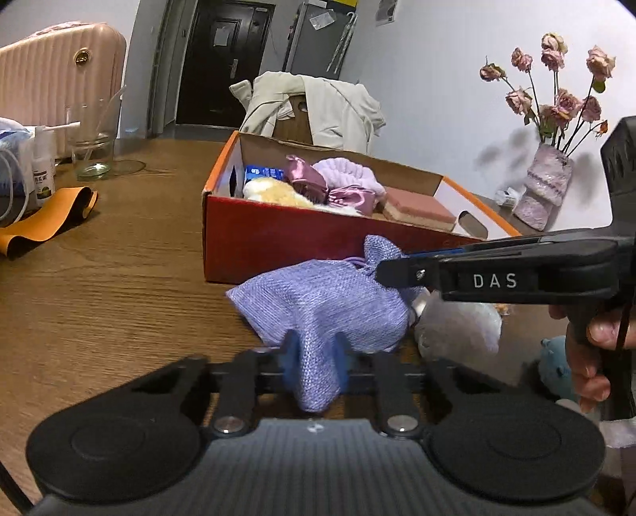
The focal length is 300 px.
### Give the depth of the wooden table at pixel (119,286) relative to the camera.
18.2 centimetres, roughly.

### Find the depth of the spot at pixel (133,238).
That's 23.0 centimetres.

### The lilac cloth pouch at pixel (318,301) is how far from the camera?
Roughly 15.8 centimetres.

### which one is more distant the red box at pixel (254,242) or the spot at pixel (433,32)
The spot at pixel (433,32) is the farther one.

### What's nearer the camera in this picture, the spot at pixel (162,161) or the spot at pixel (448,169)?
The spot at pixel (162,161).

### what is distance of the spot at pixel (223,110) to the camera
Close to 393.8 centimetres.

### The wooden table at pixel (119,286) is how far from the red box at pixel (254,242)?
Somewhere around 10.8 centimetres.

### The lilac cloth pouch at pixel (318,301) to the spot at pixel (318,74), how far?
Roughly 302.2 centimetres in a straight line.

